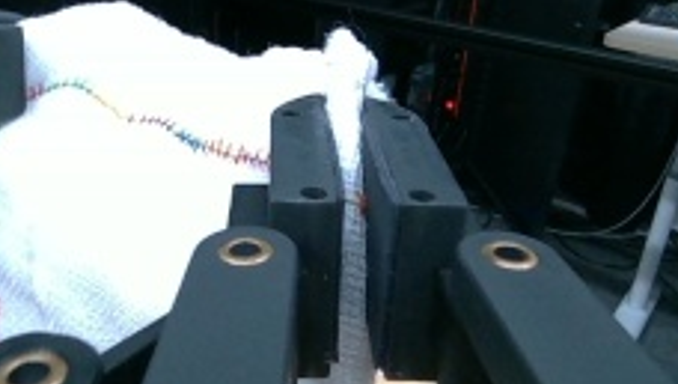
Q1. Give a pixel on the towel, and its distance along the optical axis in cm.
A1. (105, 189), 14.2 cm

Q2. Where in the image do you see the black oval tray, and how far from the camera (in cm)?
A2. I don't see a black oval tray.

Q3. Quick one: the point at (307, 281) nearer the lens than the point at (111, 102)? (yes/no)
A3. yes

